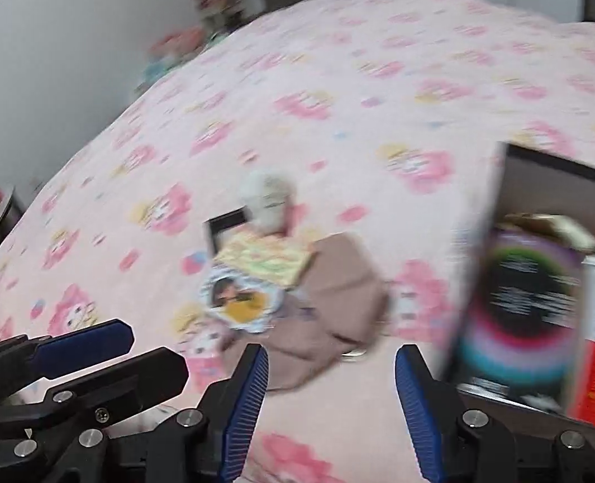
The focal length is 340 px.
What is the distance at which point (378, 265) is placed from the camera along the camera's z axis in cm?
33.4

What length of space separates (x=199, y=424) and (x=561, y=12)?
2.05 meters

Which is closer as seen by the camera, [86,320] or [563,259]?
[563,259]

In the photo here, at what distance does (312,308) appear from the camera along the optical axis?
30.7cm

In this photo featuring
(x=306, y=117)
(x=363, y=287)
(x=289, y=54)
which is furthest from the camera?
(x=289, y=54)

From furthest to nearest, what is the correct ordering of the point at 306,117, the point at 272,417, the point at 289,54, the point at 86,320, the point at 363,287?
the point at 289,54, the point at 306,117, the point at 86,320, the point at 363,287, the point at 272,417

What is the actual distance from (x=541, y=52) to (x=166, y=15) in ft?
7.25

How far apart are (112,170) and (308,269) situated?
0.48 metres

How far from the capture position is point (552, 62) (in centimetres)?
52.5

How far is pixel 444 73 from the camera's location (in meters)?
0.55

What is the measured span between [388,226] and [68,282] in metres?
0.43

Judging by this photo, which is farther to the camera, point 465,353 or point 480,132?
point 480,132

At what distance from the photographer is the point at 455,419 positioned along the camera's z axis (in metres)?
0.07

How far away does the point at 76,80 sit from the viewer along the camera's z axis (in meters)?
1.57

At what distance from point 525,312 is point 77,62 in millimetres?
2285

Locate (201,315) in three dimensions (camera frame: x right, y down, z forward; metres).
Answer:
(-0.101, 0.076, 0.346)

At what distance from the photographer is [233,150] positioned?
495 millimetres

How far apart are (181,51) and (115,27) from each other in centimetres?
50.6

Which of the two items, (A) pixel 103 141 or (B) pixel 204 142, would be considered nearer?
(B) pixel 204 142

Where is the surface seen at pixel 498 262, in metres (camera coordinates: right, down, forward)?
(0.174, 0.017, 0.264)

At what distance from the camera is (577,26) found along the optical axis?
634mm

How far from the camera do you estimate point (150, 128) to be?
0.66m

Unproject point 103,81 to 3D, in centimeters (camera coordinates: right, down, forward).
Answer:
(-120.2, -98.5, 170.8)
